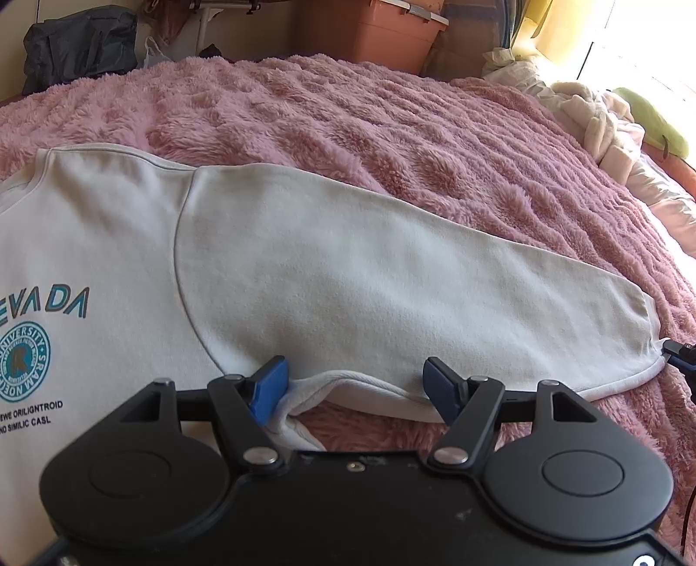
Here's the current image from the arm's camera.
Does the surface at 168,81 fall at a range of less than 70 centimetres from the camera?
Yes
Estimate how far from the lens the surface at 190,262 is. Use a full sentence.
Along the camera's viewing axis, the surface at 190,262 is 16.3 centimetres out.
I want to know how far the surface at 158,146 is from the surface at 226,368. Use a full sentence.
Between the surface at 158,146 and the surface at 226,368, the distance is 22.7 centimetres.
